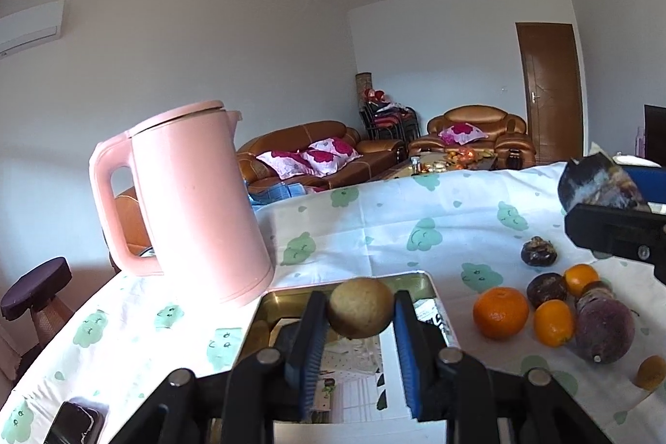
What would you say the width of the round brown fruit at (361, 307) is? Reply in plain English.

Best guess: 0.025 m.

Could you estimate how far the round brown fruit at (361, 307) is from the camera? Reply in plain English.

It's 0.107 m away.

